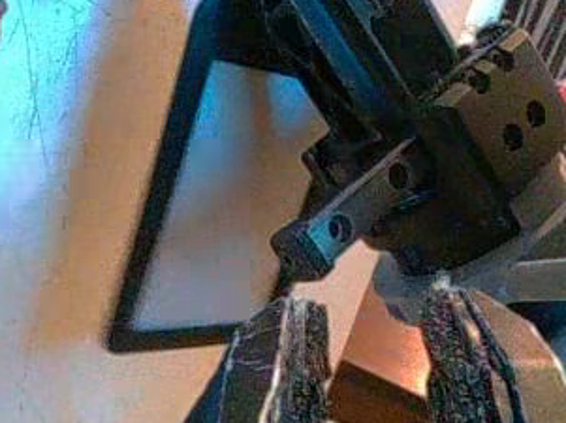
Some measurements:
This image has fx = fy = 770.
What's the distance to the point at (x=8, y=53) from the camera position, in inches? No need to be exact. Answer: 7in
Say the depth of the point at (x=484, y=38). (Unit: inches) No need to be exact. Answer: 7in
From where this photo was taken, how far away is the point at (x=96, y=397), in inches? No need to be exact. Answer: 11in
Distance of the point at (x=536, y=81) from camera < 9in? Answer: yes
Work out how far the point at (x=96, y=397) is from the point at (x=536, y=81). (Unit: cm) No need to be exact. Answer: 19cm
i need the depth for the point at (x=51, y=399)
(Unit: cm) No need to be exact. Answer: 25cm
